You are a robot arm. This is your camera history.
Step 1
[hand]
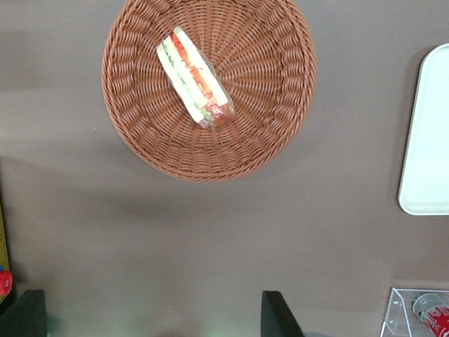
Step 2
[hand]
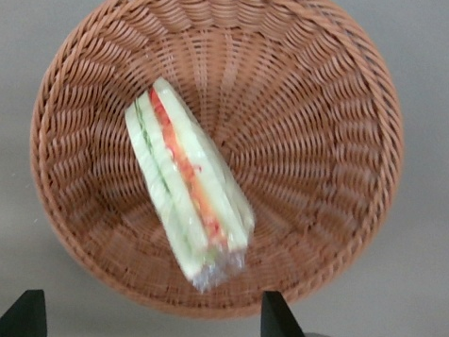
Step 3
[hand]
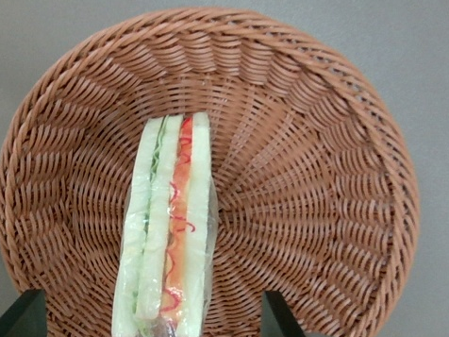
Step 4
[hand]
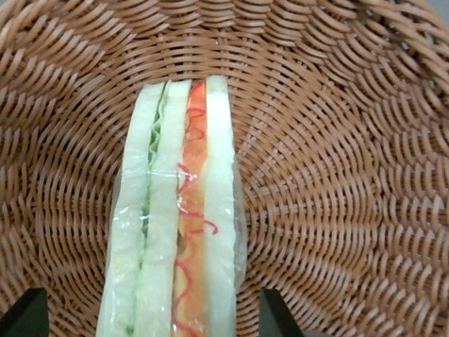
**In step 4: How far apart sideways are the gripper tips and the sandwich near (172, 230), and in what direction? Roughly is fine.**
8mm to the right

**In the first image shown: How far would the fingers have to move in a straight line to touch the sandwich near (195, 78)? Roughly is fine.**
347mm

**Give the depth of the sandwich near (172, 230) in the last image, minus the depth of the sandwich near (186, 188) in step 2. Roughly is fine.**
-108mm

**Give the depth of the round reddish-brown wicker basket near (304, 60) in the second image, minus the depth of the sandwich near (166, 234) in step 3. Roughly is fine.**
78mm

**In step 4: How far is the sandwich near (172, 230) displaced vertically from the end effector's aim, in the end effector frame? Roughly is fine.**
35mm up

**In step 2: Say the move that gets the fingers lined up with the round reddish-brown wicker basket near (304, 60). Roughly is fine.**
109mm to the right, 123mm up

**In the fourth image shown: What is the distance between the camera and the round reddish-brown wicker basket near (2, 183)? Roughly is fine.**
213mm

